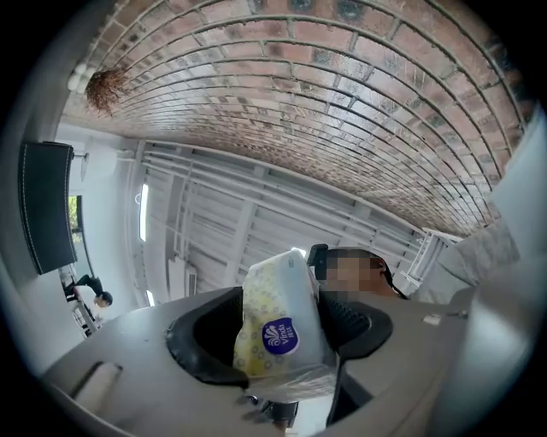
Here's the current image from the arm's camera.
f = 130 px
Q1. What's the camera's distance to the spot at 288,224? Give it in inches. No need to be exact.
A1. 86 inches

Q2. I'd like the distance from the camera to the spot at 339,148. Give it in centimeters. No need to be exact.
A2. 56 centimeters

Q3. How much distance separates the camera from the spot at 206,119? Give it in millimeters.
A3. 668 millimeters

